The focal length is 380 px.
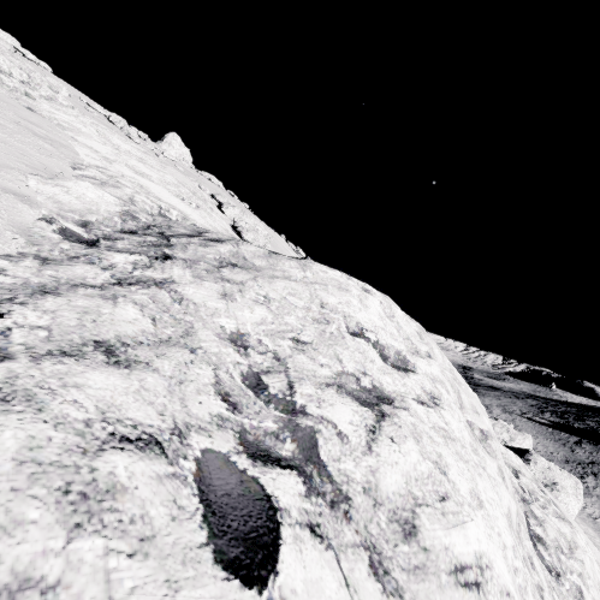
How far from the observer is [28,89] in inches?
524

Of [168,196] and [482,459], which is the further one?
[168,196]

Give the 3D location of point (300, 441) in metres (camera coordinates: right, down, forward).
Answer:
(0.00, 1.39, 3.85)

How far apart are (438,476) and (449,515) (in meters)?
0.41

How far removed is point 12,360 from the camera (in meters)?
2.75

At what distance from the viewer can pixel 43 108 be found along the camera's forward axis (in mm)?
12609

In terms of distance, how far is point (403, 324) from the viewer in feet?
23.0

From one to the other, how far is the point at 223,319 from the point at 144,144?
20.1m

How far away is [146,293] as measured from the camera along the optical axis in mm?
4408

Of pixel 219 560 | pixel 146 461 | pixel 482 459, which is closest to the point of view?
pixel 219 560

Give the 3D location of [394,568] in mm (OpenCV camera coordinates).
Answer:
(810, 2268, 3371)

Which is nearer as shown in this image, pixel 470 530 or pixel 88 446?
pixel 88 446

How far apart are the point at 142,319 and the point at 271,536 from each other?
7.82 ft

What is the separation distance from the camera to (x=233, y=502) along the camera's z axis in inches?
112

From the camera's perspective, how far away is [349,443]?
13.4 ft

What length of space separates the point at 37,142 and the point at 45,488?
9.41 meters

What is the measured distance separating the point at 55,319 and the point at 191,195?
11.6 m

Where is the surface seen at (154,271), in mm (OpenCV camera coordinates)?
(-1841, -373, 4910)

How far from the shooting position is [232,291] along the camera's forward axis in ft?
17.1

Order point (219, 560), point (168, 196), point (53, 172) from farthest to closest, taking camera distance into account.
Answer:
point (168, 196) → point (53, 172) → point (219, 560)

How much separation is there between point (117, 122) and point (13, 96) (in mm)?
9824

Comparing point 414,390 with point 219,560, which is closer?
point 219,560

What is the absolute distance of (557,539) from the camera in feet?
26.4
